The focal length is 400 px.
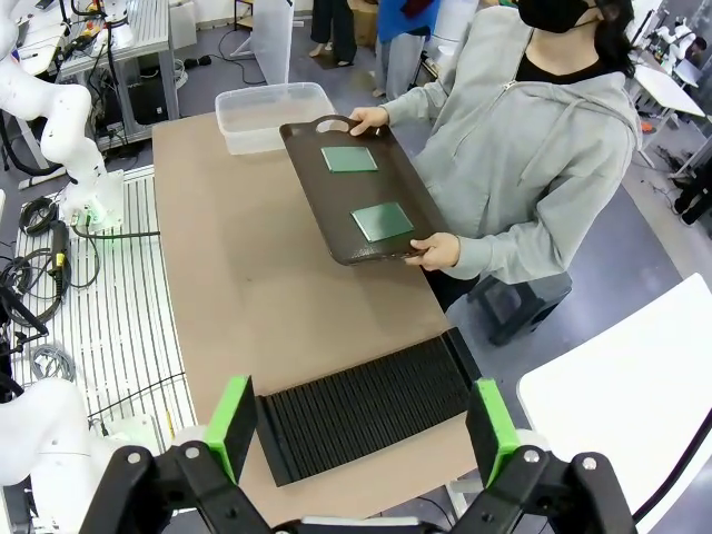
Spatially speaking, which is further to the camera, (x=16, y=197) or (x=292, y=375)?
(x=16, y=197)

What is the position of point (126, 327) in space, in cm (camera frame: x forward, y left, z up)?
(90.8, 59.5, -13.2)

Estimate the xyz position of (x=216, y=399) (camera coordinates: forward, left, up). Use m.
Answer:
(0.743, 0.281, -0.248)

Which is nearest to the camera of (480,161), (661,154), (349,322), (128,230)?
(480,161)

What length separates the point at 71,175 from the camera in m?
0.867

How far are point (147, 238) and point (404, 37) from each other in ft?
6.411

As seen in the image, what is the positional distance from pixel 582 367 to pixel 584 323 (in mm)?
1391

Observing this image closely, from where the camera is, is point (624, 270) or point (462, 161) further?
point (624, 270)

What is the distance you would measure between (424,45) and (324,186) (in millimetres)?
2137

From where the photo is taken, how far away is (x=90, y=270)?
0.962 meters

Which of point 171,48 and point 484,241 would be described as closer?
point 484,241

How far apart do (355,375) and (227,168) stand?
65.8cm

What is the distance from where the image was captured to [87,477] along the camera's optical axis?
1.435 ft

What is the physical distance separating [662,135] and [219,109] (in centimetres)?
508.0

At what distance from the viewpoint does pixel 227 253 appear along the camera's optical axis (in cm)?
91.2

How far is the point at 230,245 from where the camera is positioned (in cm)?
92.5

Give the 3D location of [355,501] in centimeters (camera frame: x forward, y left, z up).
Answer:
(68.5, 0.1, -43.3)

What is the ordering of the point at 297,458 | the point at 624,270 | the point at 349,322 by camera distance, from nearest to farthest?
the point at 297,458 < the point at 349,322 < the point at 624,270

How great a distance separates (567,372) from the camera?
2.953ft

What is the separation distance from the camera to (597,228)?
8.229ft

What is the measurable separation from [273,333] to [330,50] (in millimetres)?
2766

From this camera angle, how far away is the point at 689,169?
3.311m

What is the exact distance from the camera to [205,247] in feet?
2.986
